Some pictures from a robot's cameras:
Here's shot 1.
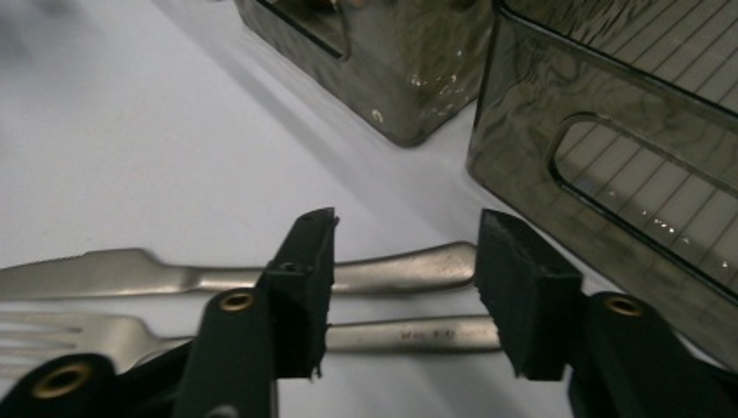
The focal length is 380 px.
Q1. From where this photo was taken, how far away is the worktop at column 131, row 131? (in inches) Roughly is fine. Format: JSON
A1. {"result_in": 8}

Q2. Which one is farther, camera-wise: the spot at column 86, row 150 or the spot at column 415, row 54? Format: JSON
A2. {"result": "spot at column 86, row 150"}

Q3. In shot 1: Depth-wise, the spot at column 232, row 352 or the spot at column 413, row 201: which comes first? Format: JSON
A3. {"result": "spot at column 232, row 352"}

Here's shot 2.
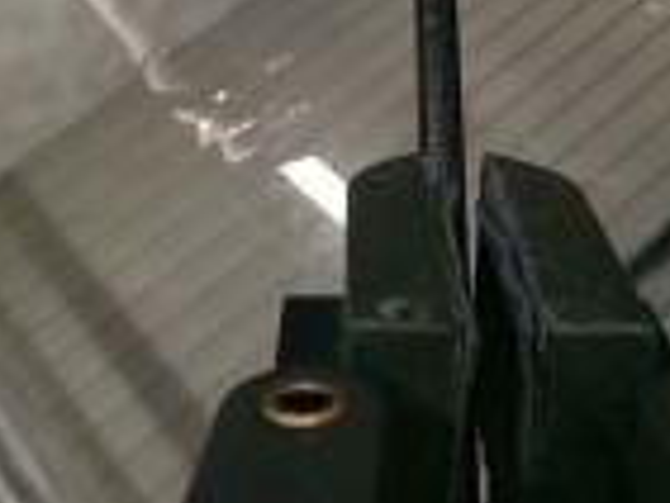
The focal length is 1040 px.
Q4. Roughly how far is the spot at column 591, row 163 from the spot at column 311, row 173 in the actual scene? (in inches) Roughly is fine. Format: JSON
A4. {"result_in": 3}

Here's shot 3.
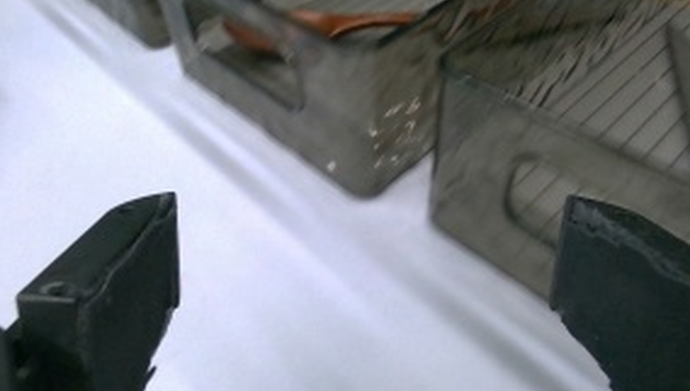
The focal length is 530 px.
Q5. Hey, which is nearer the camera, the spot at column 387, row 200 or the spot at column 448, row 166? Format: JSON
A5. {"result": "spot at column 448, row 166"}

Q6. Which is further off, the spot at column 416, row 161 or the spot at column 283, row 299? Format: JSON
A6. {"result": "spot at column 416, row 161"}

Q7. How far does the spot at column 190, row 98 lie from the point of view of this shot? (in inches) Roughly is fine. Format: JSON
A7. {"result_in": 11}

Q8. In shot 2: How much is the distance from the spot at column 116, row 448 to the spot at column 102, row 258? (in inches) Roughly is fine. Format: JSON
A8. {"result_in": 2}

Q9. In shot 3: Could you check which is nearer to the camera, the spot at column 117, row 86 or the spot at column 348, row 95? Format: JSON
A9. {"result": "spot at column 348, row 95"}

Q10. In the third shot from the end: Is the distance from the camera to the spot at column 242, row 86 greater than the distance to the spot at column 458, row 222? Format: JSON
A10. {"result": true}

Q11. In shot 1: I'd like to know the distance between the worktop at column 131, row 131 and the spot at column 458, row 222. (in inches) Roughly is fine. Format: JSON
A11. {"result_in": 7}

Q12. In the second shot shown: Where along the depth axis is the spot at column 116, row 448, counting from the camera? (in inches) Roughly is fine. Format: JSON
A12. {"result_in": 9}

